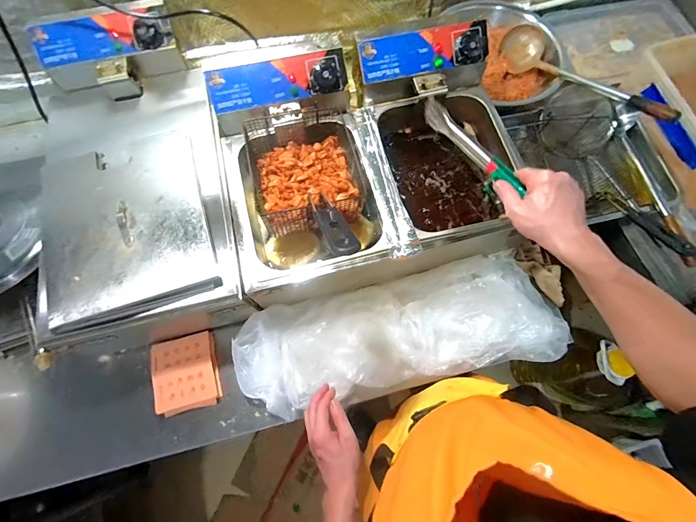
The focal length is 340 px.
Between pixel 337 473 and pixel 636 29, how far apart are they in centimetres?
136.8

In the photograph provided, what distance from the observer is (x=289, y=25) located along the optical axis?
85.8cm

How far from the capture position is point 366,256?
60.7 cm

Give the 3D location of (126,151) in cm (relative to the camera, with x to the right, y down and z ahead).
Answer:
(-43.2, -21.3, 66.1)

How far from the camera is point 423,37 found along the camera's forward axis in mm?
657

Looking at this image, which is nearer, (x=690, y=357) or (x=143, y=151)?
(x=690, y=357)

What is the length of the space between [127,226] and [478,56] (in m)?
0.727

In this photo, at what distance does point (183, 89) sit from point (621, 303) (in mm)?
847

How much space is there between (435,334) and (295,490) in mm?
940

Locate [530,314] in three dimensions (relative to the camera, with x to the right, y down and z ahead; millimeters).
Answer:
(348, 102, 645)

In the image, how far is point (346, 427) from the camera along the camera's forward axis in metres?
0.535

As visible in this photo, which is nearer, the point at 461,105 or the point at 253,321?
the point at 253,321

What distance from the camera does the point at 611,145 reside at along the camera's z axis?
33.08 inches

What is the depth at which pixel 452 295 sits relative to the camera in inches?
28.74

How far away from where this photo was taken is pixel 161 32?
0.655 metres

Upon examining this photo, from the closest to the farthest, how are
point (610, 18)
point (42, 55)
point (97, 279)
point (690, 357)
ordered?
point (690, 357)
point (97, 279)
point (42, 55)
point (610, 18)

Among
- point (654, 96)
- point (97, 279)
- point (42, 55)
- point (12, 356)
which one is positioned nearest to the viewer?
point (97, 279)

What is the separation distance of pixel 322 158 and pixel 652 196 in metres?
0.751

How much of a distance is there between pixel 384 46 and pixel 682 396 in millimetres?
685

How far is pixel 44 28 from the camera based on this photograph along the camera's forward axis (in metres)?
0.626

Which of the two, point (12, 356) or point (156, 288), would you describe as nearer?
point (156, 288)

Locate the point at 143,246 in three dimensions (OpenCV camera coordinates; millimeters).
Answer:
(-343, -25, 569)

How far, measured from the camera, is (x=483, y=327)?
2.250 ft
